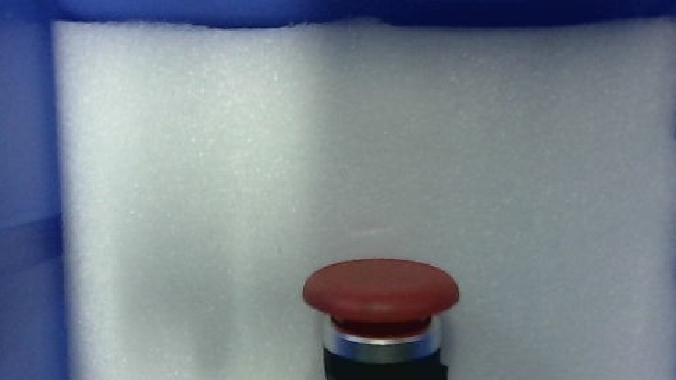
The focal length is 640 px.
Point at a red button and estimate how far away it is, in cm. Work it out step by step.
Location: (380, 291)
Edges: (303, 291), (458, 291)
Size in the image = 458 - 303 = 155 px
Actual size ≈ 3.7 cm
Depth = focal length * actual size / size in the image = 640 * 3.7 / 155 = 15.3 cm
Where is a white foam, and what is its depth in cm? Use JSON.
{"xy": [238, 162], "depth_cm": 17.8}
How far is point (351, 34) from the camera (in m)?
0.174
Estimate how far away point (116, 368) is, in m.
0.184
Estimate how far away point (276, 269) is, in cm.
18.1
